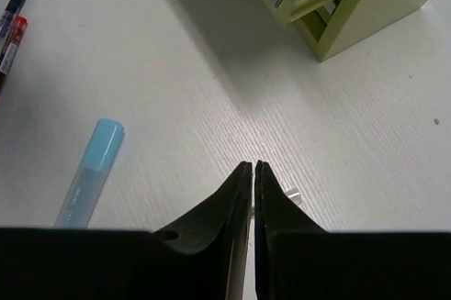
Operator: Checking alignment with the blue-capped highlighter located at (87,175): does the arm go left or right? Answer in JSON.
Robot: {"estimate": "left"}
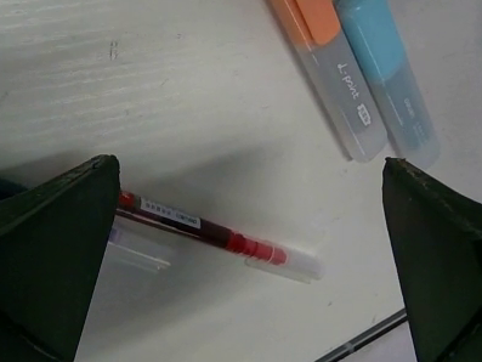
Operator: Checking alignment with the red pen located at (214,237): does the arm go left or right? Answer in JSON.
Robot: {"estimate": "left"}
